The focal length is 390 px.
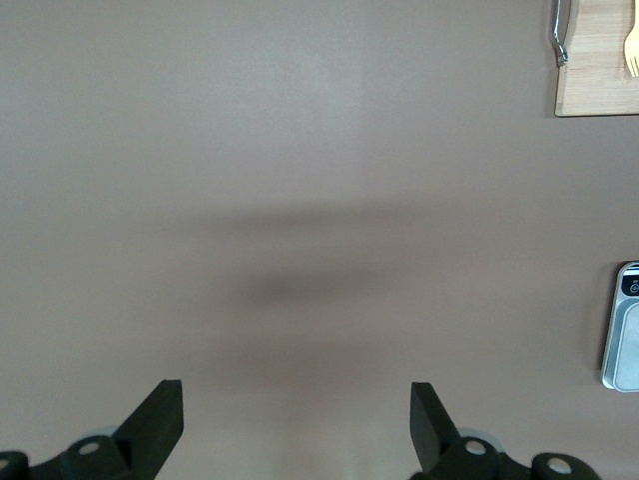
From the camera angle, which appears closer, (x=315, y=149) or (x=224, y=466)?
(x=315, y=149)

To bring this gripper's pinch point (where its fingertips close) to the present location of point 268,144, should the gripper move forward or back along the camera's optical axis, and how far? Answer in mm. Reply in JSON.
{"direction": "forward", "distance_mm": 326}

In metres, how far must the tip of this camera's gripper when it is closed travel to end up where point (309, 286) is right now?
0.379

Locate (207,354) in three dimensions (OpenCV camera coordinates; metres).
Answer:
(-0.169, 0.161, 0.565)

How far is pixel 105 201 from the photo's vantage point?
501mm

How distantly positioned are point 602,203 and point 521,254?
127 millimetres

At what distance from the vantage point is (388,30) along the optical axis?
46.0 cm

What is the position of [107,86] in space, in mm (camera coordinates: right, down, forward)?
(-261, -191, 464)

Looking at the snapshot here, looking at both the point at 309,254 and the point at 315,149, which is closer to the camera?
the point at 315,149

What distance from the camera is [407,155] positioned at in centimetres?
50.0

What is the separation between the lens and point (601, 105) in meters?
0.492

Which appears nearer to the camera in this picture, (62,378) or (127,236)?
(127,236)

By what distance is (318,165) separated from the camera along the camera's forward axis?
1.639ft

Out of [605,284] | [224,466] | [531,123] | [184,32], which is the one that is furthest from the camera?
[224,466]

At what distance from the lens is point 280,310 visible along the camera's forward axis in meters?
0.551

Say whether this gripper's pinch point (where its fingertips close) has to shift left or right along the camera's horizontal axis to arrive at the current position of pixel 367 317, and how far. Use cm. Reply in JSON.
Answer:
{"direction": "right", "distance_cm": 7.6}

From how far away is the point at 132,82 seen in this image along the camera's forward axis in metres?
0.464

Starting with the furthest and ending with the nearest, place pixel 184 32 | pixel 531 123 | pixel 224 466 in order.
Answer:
1. pixel 224 466
2. pixel 531 123
3. pixel 184 32

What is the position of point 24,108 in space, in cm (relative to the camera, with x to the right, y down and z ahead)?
(-36.3, -16.5, 46.7)

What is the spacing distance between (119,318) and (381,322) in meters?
0.375

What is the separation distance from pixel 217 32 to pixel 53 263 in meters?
0.372

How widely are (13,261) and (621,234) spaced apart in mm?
839

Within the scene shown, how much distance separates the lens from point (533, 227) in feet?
1.748

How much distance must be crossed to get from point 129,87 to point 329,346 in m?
0.432

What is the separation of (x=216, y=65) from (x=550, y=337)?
60.3 cm

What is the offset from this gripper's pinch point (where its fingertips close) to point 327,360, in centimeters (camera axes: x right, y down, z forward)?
(1.8, 11.0, 41.1)

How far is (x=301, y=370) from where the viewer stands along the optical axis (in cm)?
57.8
